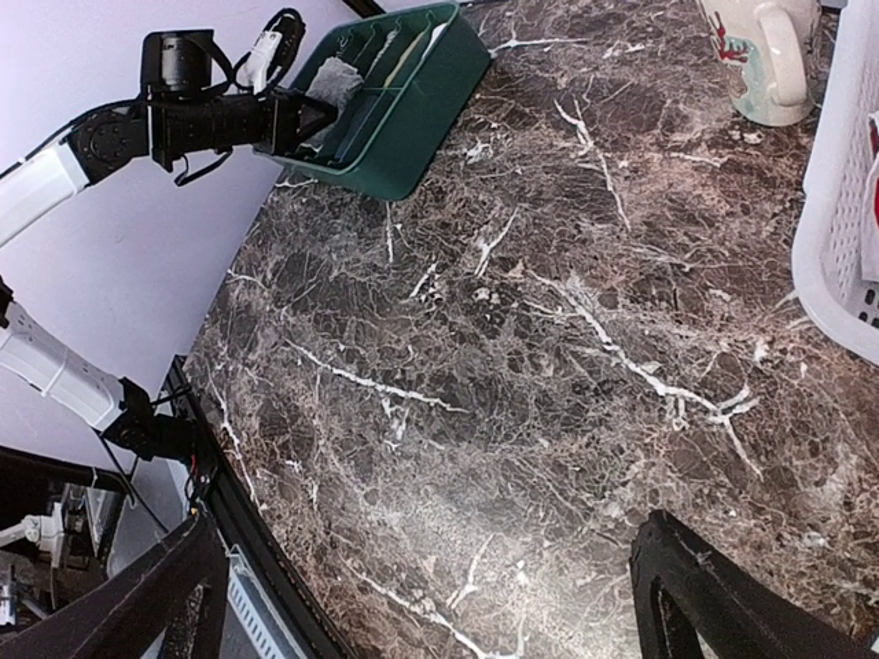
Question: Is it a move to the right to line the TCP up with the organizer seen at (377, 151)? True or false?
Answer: False

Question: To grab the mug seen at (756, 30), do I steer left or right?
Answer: Right

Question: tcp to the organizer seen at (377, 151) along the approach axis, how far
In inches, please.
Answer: 15.8 in

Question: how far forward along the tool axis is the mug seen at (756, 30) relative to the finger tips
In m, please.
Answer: 0.186 m

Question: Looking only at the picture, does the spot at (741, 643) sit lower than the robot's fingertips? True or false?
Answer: True

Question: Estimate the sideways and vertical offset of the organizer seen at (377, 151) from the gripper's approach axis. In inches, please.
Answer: Left: 2.0 in, up: 2.2 in

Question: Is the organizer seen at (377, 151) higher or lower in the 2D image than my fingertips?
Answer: Higher

